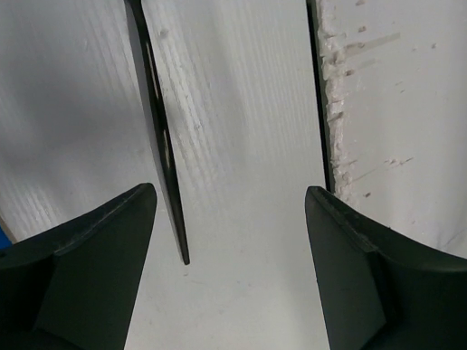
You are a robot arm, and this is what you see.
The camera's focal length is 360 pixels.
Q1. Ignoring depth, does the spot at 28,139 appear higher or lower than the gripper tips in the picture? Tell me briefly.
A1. In the picture, the spot at 28,139 appears higher than the gripper tips.

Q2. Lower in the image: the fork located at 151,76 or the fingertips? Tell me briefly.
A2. In the image, the fingertips appear lower than the fork located at 151,76.

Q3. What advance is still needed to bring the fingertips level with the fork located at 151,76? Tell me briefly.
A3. It's 6.2 cm.

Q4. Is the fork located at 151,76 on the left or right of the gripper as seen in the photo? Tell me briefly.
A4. Should be left.

